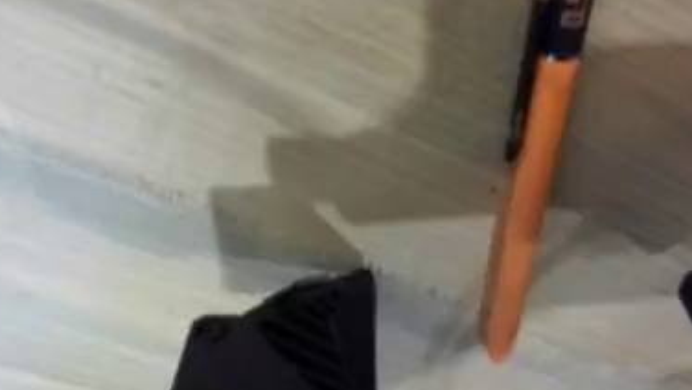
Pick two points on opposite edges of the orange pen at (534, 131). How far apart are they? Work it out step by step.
True size ≈ 1.4 cm
Edges: (511, 127), (564, 137)
Size in pixels = sqrt((564 - 511)^2 + (137 - 127)^2) = 54 px
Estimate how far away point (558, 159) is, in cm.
19.2
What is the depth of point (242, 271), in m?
0.207
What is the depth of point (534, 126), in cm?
17.4
